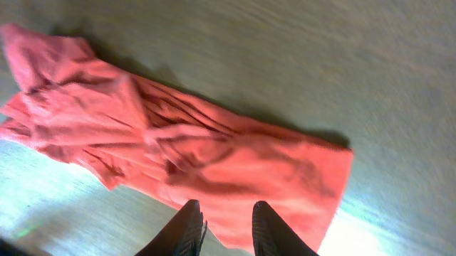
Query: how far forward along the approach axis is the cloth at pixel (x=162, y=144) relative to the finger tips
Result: about 17.0 cm
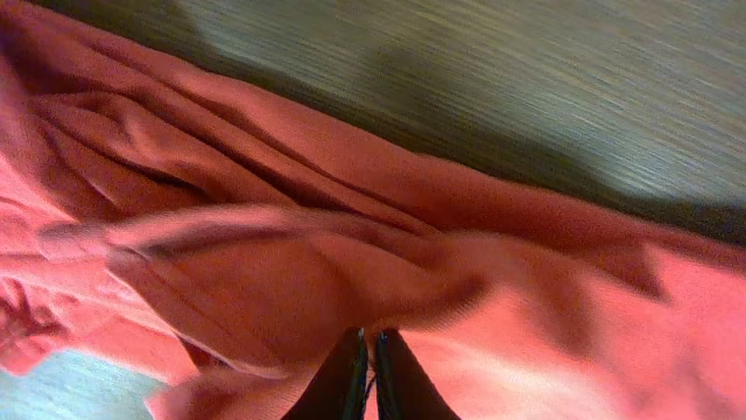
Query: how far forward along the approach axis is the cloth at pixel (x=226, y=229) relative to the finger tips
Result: about 4.3 cm
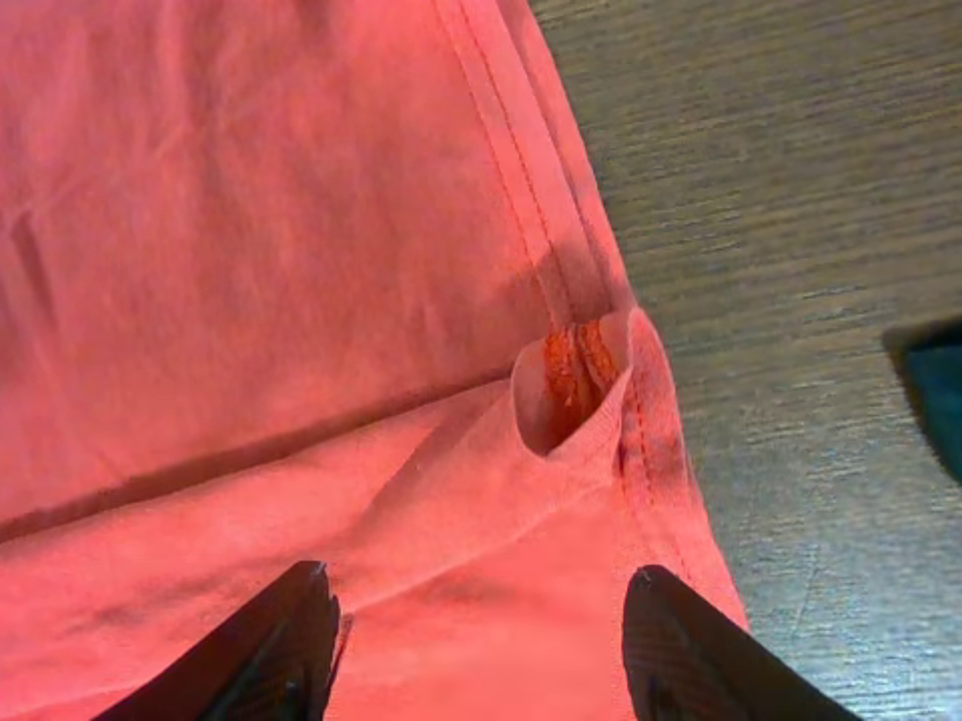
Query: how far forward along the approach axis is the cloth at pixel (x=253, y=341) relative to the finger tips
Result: about 9.4 cm
